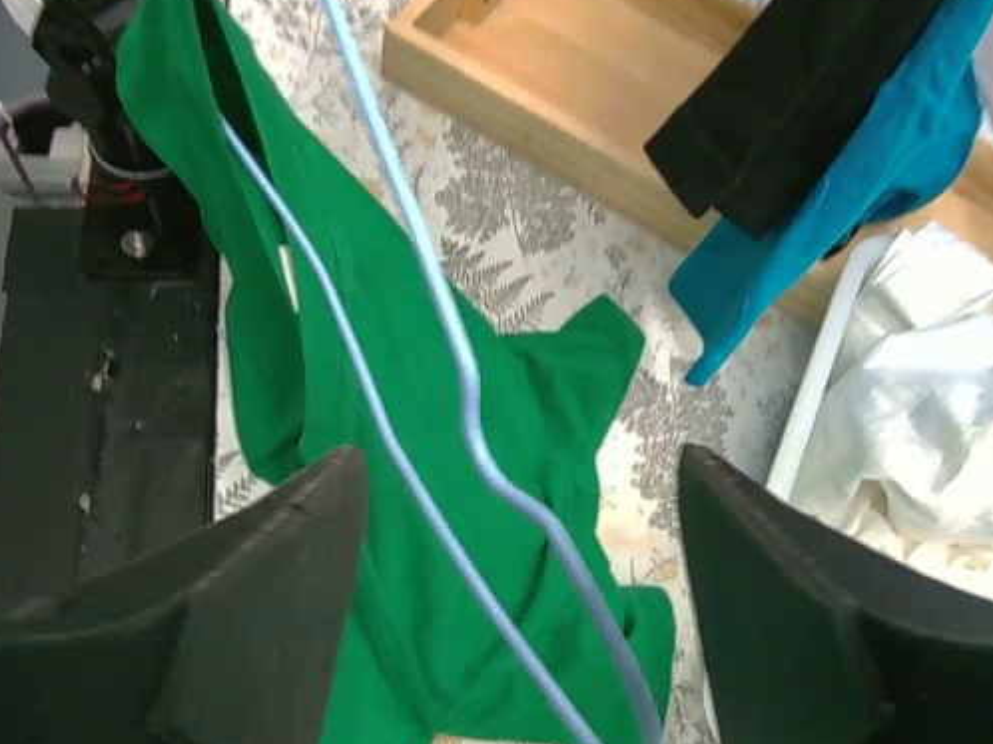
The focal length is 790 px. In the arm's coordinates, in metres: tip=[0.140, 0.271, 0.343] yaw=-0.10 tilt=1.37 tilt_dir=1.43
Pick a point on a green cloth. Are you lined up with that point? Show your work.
Green cloth: at (429, 671)
Where the gripper would land if lowered vertically: (409, 655)
Offset right in the picture ≈ 0.010 m
Offset up in the picture ≈ -0.007 m
Picture right, in the arm's axes = (cos(yaw), sin(yaw)) = (cos(-0.10), sin(-0.10)) = (0.995, -0.100)
Picture up, in the arm's axes = (-sin(yaw), cos(yaw)) = (0.100, 0.995)
Move = offset right × picture right + offset up × picture up = 0.010 × (0.995, -0.100) + (-0.007) × (0.100, 0.995) = (0.009, -0.008) m
Target = tip + move = (0.140, 0.271) + (0.009, -0.008) = (0.149, 0.263) m
Distance to move = √(0.009² + (-0.008)²) = 0.012 m
Lined up (within 0.02 m)? 0.012 < 0.02, so yes
